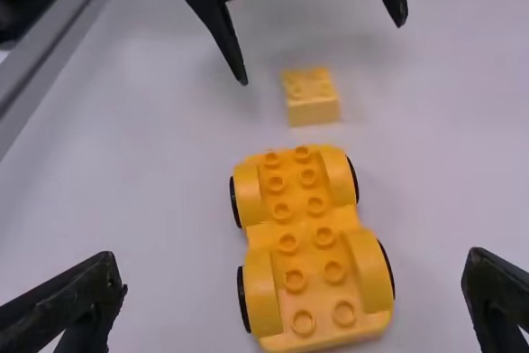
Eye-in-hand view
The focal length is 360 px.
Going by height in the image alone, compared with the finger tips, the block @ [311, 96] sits higher.
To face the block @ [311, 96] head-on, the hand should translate 0.5 inches to the right and 0.1 inches up.
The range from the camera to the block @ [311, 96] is 8.6 inches.
